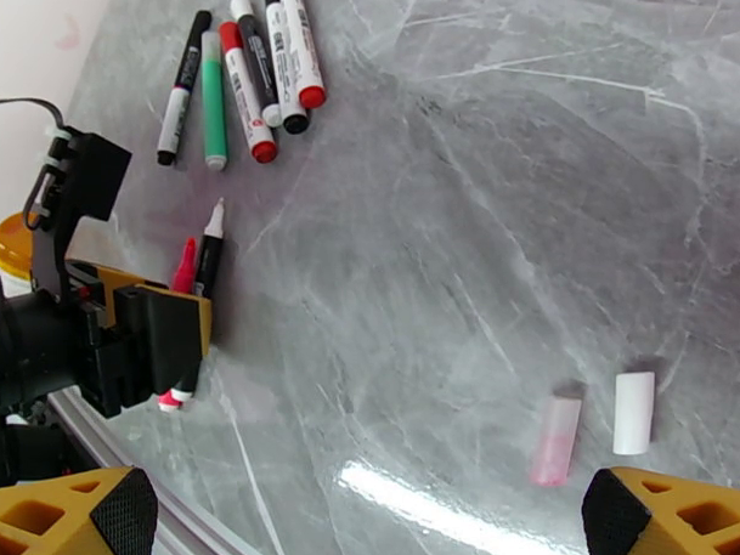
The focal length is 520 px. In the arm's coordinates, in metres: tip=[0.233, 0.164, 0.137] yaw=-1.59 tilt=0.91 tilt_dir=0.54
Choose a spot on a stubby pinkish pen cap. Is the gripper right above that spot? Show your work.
Stubby pinkish pen cap: at (560, 418)
Where the gripper would land: (546, 436)
Offset right in the image ≈ 0.006 m
Offset up in the image ≈ 0.007 m
Image right, in the arm's axes = (cos(yaw), sin(yaw)) = (cos(-1.59), sin(-1.59)) = (-0.019, -1.000)
Image up, in the arm's axes = (-sin(yaw), cos(yaw)) = (1.000, -0.019)
Move = offset right × image right + offset up × image up = 0.006 × (-0.019, -1.000) + 0.007 × (1.000, -0.019) = (0.007, -0.006) m
Goal = tip + move = (0.233, 0.164) + (0.007, -0.006) = (0.240, 0.158) m
Distance to move = √(0.007² + (-0.006)²) = 0.009 m
Lined up (within 0.02 m)? 0.009 < 0.02, so yes
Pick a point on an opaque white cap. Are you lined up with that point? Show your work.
Opaque white cap: at (634, 388)
Where the gripper would land: (546, 436)
Offset right in the image ≈ 0.037 m
Offset up in the image ≈ 0.017 m
Image right, in the arm's axes = (cos(yaw), sin(yaw)) = (cos(-1.59), sin(-1.59)) = (-0.019, -1.000)
Image up, in the arm's axes = (-sin(yaw), cos(yaw)) = (1.000, -0.019)
Move = offset right × image right + offset up × image up = 0.037 × (-0.019, -1.000) + 0.017 × (1.000, -0.019) = (0.016, -0.037) m
Goal = tip + move = (0.233, 0.164) + (0.016, -0.037) = (0.249, 0.127) m
Distance to move = √(0.016² + (-0.037)²) = 0.040 m
Lined up (within 0.02 m)? 0.040 ≥ 0.02, so no
